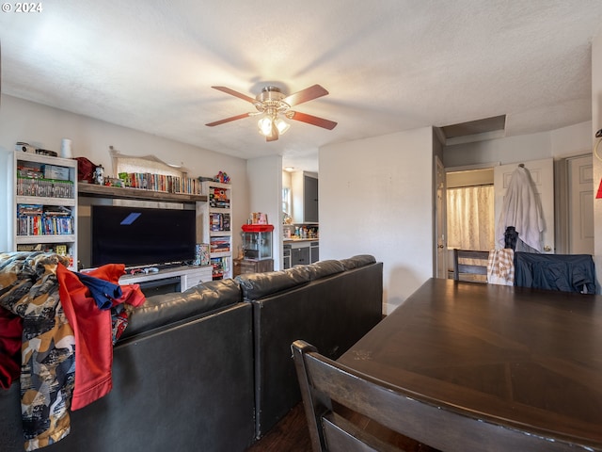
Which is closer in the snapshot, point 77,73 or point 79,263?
point 77,73

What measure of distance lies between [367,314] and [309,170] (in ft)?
14.3

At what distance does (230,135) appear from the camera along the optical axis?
12.4 ft

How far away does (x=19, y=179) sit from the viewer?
2.54 m

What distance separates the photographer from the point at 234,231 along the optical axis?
5.01m

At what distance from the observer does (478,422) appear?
322 millimetres

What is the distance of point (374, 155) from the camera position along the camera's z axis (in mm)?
3896

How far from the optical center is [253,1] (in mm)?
1528

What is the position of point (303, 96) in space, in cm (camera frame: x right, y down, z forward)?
(2, -99, 212)

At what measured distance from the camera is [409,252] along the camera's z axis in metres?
3.61

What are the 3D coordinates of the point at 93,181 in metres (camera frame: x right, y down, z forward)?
(-2.36, -0.51, 3.14)

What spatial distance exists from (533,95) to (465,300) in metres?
2.43

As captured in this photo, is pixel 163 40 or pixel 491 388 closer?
pixel 491 388

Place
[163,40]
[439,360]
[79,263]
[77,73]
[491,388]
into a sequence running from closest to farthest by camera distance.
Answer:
1. [491,388]
2. [439,360]
3. [163,40]
4. [77,73]
5. [79,263]

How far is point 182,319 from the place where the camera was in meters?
1.21

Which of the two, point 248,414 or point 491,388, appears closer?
point 491,388

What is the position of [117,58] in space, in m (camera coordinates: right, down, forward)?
(-1.37, -1.25, 2.05)

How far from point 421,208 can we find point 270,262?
8.64 ft

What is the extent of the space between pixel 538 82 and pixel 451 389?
2915mm

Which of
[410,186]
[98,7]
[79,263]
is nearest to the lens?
[98,7]

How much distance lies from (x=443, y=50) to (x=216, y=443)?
275 cm

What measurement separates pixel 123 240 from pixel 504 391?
12.6 ft

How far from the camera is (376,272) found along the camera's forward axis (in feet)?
9.13
